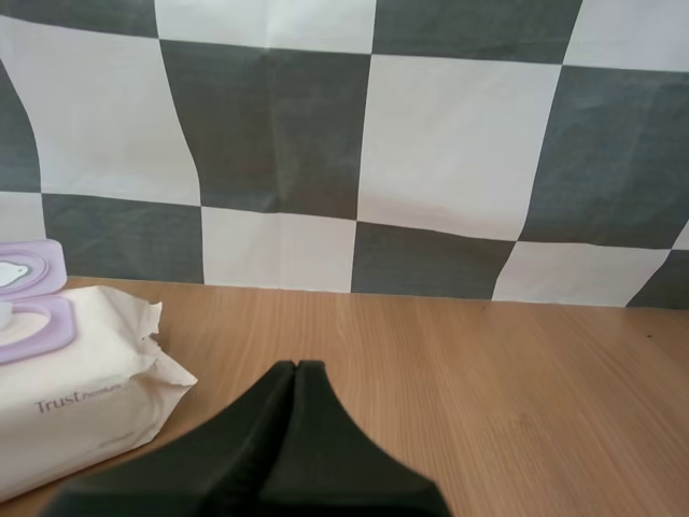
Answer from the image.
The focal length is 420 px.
How much depth separates the pack at <75, 393> from pixel <211, 143>? I need it in mm. Number only.
137
From the camera's point of view, which is nearer: pixel <395, 53> or pixel <523, 235>?
pixel <395, 53>
Which object, pixel <651, 484> or pixel <356, 329>, has more distance to the camera?
pixel <356, 329>
What's the depth to pixel <327, 95>? I need it in mm. Number only.
326
For this image, determine the depth of pixel <560, 348>. I need it in mm. Number only.
401
